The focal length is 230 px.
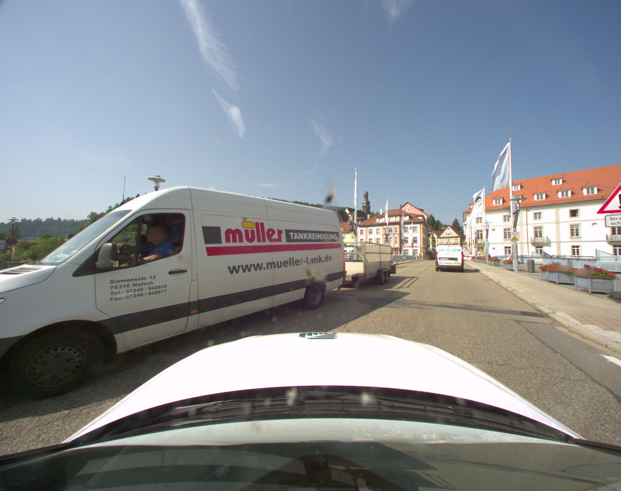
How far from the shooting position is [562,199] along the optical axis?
41.9m

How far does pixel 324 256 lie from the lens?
20.5 ft

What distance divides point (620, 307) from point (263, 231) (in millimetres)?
8012

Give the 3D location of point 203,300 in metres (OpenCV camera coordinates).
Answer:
(-1.74, 0.87, 3.64)

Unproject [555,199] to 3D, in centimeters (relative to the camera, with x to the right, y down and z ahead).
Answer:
(4432, -816, 4274)

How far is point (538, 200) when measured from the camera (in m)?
44.5

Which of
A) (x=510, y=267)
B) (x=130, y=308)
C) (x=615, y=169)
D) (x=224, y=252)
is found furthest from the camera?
(x=615, y=169)

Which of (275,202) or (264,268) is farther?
(275,202)

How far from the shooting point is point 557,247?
41928 millimetres

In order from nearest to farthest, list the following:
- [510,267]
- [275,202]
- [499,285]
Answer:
[275,202], [499,285], [510,267]

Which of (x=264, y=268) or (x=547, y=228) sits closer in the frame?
(x=264, y=268)

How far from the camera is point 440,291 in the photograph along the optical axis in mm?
8031

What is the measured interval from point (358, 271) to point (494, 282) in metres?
6.66

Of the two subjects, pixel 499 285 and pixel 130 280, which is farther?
pixel 499 285

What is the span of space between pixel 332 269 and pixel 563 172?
6547 centimetres

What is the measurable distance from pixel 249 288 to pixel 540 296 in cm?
788

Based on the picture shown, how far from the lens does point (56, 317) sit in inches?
94.9

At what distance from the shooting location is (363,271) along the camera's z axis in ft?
28.1

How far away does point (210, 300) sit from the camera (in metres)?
3.74

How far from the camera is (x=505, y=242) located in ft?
153

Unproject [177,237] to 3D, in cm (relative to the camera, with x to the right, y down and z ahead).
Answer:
(-230, -11, 388)

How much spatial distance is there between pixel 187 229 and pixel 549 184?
65.6 metres

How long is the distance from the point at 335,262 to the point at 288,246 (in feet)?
6.22
